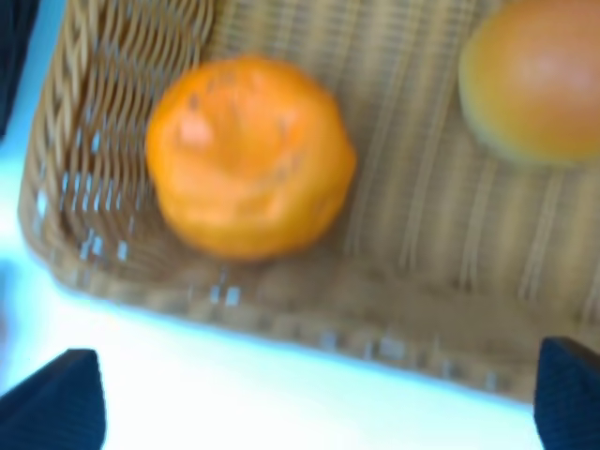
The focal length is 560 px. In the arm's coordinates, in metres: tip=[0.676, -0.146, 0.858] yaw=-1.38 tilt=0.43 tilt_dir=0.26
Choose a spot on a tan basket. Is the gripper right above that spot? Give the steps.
Tan basket: at (461, 257)
Spot straight below the gripper: (319, 336)
Offset right in the picture ~ 0.061 m
Offset up in the picture ~ 0.024 m
Picture right, in the arm's axes = (cos(yaw), sin(yaw)) = (cos(-1.38), sin(-1.38)) = (0.190, -0.982)
Picture up, in the arm's axes = (-sin(yaw), cos(yaw)) = (0.982, 0.190)
Move = offset right * picture right + offset up * picture up = 0.061 * (0.190, -0.982) + 0.024 * (0.982, 0.190) = (0.035, -0.055) m
Target = tip + move = (0.676, -0.146) + (0.035, -0.055) = (0.711, -0.201) m
Distance to move = sqrt(0.035**2 + (-0.055)**2) = 0.065 m
Lined up (within 0.02 m)? 0.065 >= 0.02, so no
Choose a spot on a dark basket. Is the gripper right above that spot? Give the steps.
Dark basket: at (17, 37)
Spot straight below the gripper: (319, 336)
Offset right in the picture ~ -0.130 m
Offset up in the picture ~ 0.121 m
Picture right, in the arm's axes = (cos(yaw), sin(yaw)) = (cos(-1.38), sin(-1.38)) = (0.190, -0.982)
Picture up, in the arm's axes = (-sin(yaw), cos(yaw)) = (0.982, 0.190)
Move = offset right * picture right + offset up * picture up = -0.130 * (0.190, -0.982) + 0.121 * (0.982, 0.190) = (0.094, 0.151) m
Target = tip + move = (0.676, -0.146) + (0.094, 0.151) = (0.770, 0.005) m
Distance to move = sqrt(0.094**2 + 0.151**2) = 0.178 m
Lined up (within 0.02 m)? 0.178 >= 0.02, so no
